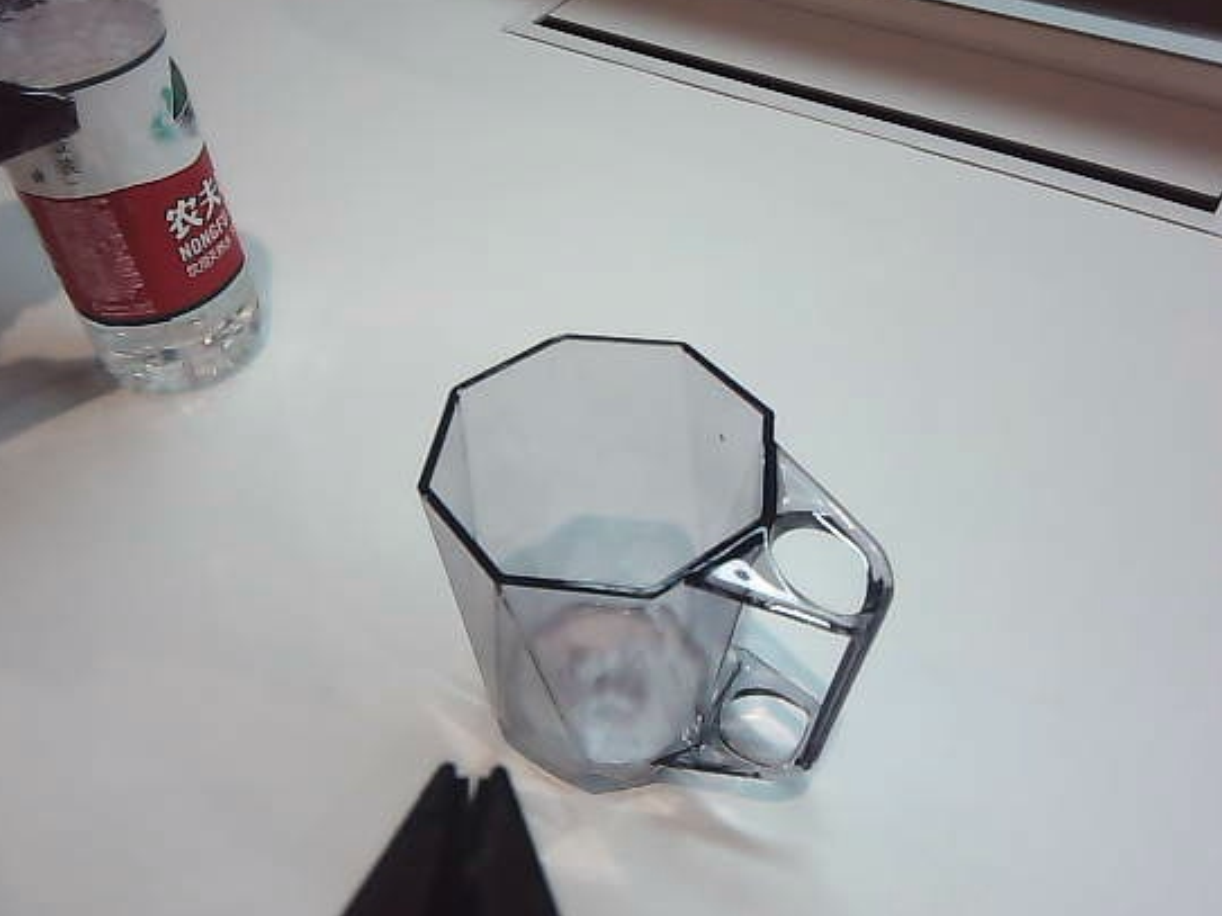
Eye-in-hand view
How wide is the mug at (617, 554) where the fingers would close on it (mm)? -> 88 mm
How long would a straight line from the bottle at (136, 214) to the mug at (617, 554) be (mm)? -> 196 mm
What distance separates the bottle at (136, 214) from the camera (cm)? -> 34.1 cm
